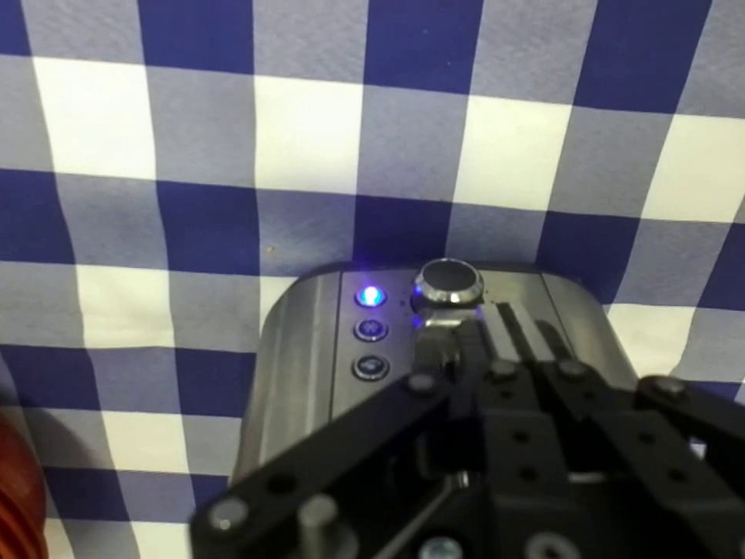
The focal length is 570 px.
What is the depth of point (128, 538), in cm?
34.4
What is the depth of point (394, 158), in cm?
22.9
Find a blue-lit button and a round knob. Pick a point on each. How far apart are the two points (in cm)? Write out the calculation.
Blue-lit button: pixel (371, 296), depth: about 21.5 cm
Round knob: pixel (449, 280), depth: about 20.3 cm
Offset in the image plane: about 2.9 cm
Depth offset = 21.5 - 20.3 = 1.2 cm
Straight-line distance = sqrt(offset in the image plane^2 + depth offset^2) = sqrt(2.9^2 + 1.2^2) = 3.1 cm
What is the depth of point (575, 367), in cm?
12.8
